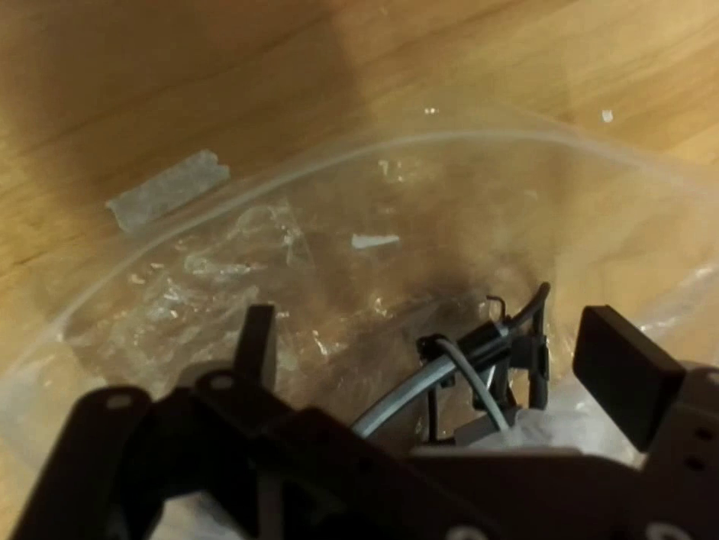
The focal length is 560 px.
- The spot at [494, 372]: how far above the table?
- 25 mm.
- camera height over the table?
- 200 mm.
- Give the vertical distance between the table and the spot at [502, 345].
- 25 mm.
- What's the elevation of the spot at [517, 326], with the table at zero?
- 19 mm.
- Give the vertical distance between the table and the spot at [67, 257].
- 0 mm.
